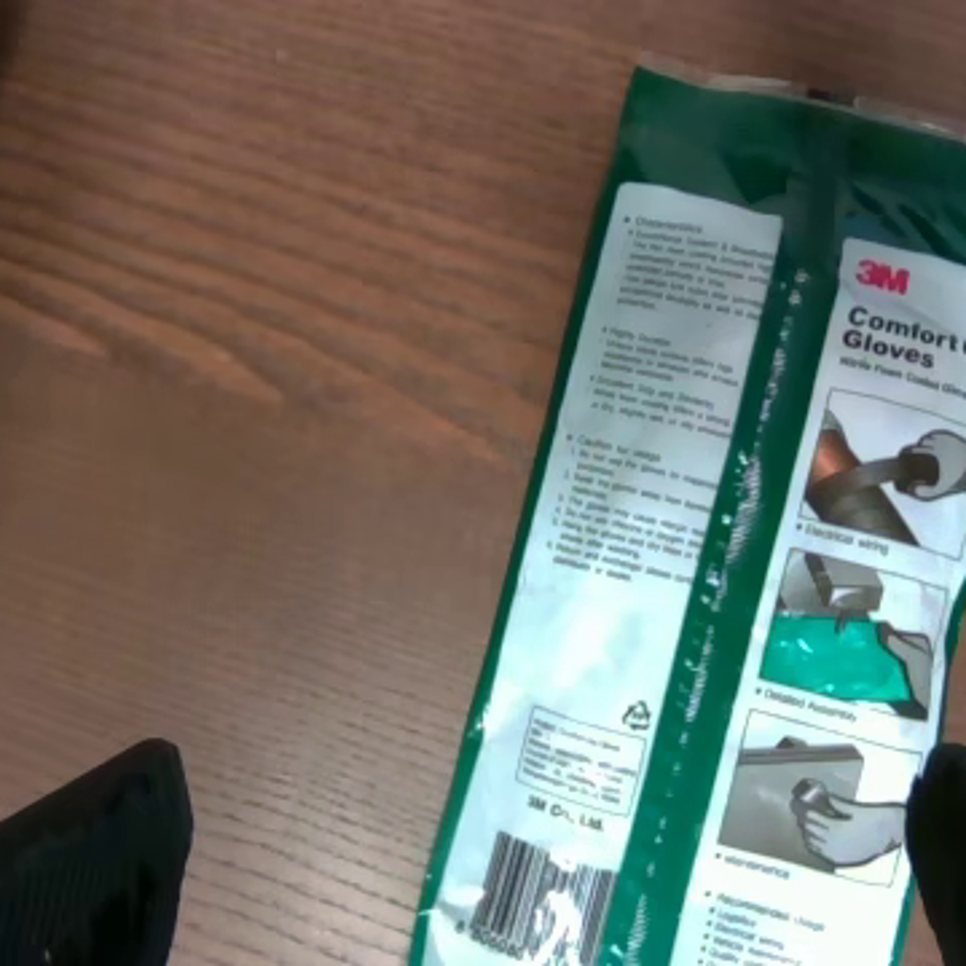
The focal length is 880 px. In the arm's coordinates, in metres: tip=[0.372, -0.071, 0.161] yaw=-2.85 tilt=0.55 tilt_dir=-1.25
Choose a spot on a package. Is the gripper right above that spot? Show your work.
Package: pixel (822, 264)
Spot straight below the gripper: (549, 653)
Gap right in the image: about 0.080 m
Gap up in the image: about 0.114 m
Image right, in the arm's axes = (cos(yaw), sin(yaw)) = (cos(-2.85), sin(-2.85)) = (-0.958, -0.287)
Image up, in the arm's axes = (-sin(yaw), cos(yaw)) = (0.287, -0.958)
Move = gap right * image right + gap up * image up = 0.080 * (-0.958, -0.287) + 0.114 * (0.287, -0.958) = (-0.044, -0.132) m
Goal = tip + move = (0.372, -0.071) + (-0.044, -0.132) = (0.328, -0.203) m
Distance to move = sqrt((-0.044)^2 + (-0.132)^2) = 0.139 m
Lined up (within 0.02 m)? 0.139 >= 0.02, so no
